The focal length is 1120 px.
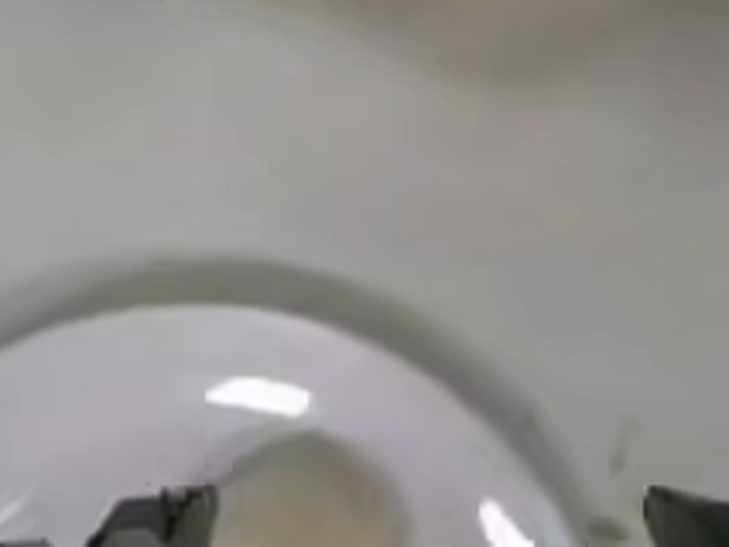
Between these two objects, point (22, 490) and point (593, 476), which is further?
point (593, 476)

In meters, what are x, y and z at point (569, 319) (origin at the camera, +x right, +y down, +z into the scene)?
(0.084, 0.019, 0.458)

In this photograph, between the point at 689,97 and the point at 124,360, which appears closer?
the point at 124,360

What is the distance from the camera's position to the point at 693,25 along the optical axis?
49.6 cm

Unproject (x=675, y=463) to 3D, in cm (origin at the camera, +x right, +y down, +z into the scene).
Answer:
(12.7, 7.7, 45.6)

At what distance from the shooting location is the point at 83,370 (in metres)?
0.403

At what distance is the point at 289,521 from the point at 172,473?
0.046m

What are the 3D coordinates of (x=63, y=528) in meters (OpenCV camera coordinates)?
(-0.106, 0.089, 0.398)

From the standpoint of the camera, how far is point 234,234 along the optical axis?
17.17 inches

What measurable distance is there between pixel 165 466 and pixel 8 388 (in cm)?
6.2

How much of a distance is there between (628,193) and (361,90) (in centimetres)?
12.1

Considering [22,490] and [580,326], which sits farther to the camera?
[580,326]

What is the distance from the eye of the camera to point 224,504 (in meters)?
0.411

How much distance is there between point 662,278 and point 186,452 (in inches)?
8.22

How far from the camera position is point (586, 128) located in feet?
1.560

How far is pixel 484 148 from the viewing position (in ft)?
1.522

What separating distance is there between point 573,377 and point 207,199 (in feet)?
0.534

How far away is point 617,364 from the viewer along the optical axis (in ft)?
1.505

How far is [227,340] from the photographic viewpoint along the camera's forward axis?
0.415 metres

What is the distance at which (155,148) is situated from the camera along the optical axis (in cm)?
43.6

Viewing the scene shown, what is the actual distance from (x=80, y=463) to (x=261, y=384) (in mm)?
70
